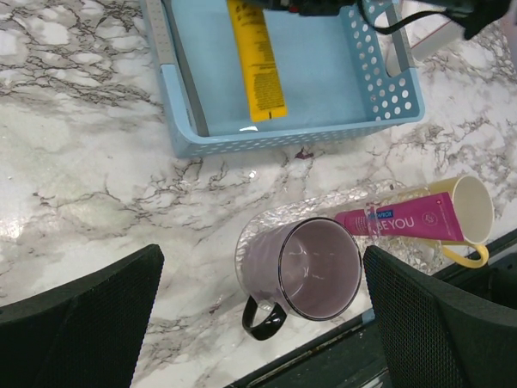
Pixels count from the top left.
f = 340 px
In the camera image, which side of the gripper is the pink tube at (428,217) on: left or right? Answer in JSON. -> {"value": "right"}
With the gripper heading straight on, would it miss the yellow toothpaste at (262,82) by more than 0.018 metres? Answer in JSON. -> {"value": true}
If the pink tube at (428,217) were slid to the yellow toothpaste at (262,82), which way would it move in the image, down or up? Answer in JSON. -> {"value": "up"}
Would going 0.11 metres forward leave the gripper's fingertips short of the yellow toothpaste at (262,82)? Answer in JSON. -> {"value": true}
